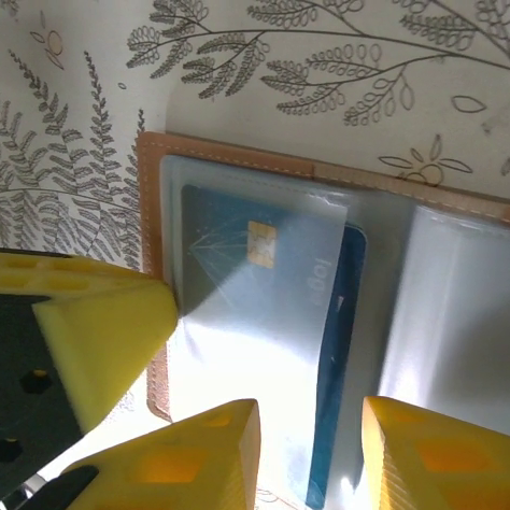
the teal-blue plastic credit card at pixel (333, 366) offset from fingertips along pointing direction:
1.8cm.
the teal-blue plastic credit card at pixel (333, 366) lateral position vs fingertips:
0.6cm to the right.
